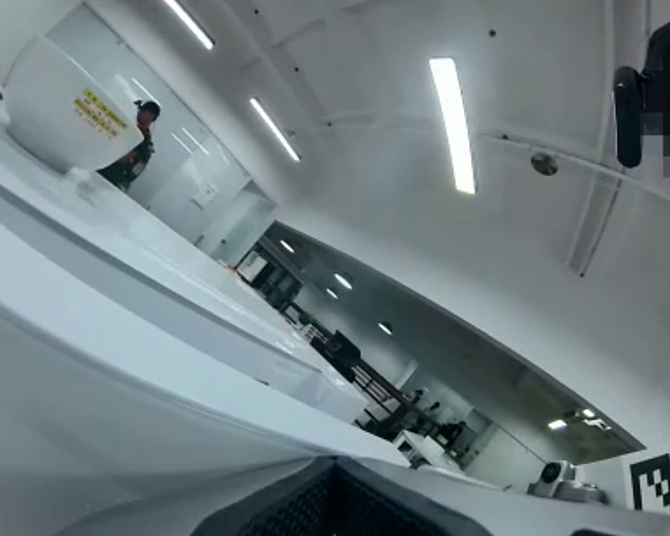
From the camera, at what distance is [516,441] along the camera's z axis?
3.607 meters

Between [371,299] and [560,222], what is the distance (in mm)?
3376

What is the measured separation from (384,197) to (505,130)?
220.3cm

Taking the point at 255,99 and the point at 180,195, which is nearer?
the point at 255,99

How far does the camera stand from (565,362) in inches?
87.28

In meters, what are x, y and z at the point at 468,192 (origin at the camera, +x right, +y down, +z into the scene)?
(1.222, -0.737, 2.360)

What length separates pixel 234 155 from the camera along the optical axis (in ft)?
16.381

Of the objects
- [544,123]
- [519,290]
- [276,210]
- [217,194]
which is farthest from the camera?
[276,210]

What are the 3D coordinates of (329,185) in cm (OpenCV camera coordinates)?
(-10.0, -162.7, 527.5)

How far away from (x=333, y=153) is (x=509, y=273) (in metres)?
3.601

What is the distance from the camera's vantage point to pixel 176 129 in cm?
412.6

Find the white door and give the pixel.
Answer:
(34,322)

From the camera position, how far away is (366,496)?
0.068 meters

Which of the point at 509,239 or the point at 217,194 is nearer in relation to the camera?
the point at 509,239

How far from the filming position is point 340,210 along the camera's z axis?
485.2 centimetres

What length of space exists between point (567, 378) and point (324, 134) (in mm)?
5048

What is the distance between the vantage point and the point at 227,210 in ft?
17.215

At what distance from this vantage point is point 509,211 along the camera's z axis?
9.646ft
